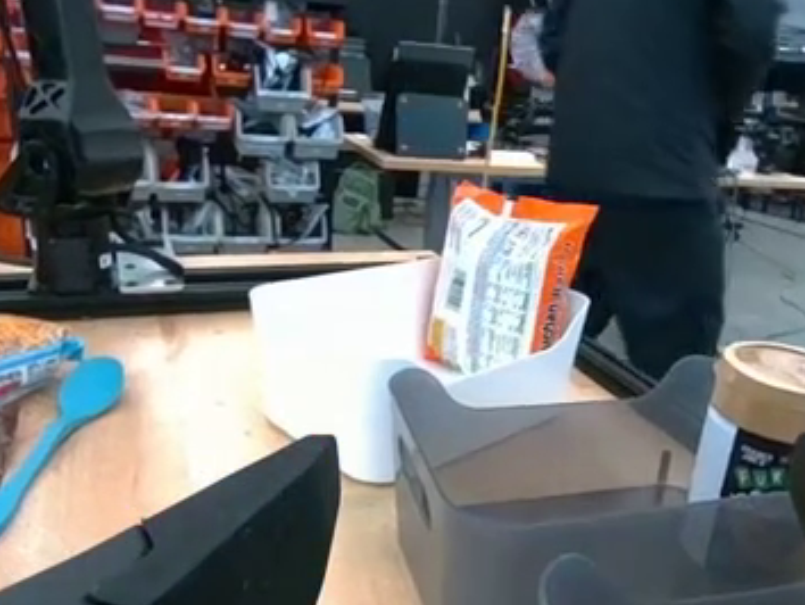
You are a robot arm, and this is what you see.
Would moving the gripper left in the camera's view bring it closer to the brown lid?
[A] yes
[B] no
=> [B]
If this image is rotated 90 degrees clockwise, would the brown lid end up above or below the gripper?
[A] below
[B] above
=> [A]
